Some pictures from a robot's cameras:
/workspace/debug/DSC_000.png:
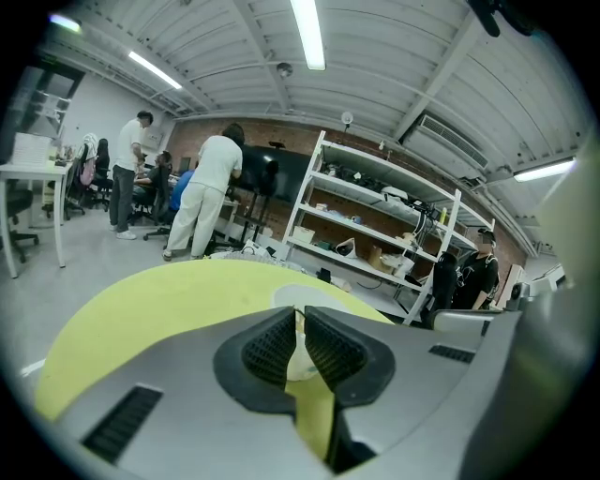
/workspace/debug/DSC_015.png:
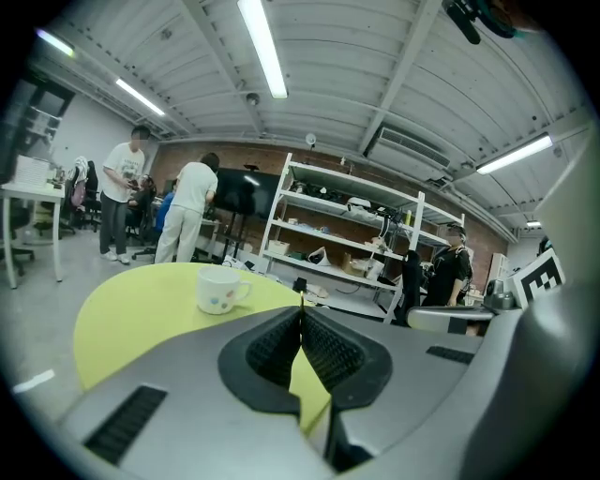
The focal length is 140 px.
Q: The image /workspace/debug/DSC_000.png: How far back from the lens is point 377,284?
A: Relative to the camera, point 377,284 sits at a depth of 2.36 m.
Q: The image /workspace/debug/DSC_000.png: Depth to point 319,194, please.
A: The distance between the camera and point 319,194 comes out to 2.41 m.
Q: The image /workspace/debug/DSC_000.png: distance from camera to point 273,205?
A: Point 273,205 lies at roughly 2.58 m from the camera.
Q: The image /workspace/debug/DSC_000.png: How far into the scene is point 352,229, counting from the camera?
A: Point 352,229 appears at a camera distance of 2.37 m.
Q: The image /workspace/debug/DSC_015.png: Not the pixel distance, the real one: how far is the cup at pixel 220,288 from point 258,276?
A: distance from the cup at pixel 220,288 to point 258,276 is roughly 0.35 m
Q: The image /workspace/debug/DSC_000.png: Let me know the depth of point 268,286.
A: From the look of it, point 268,286 is 0.37 m from the camera.
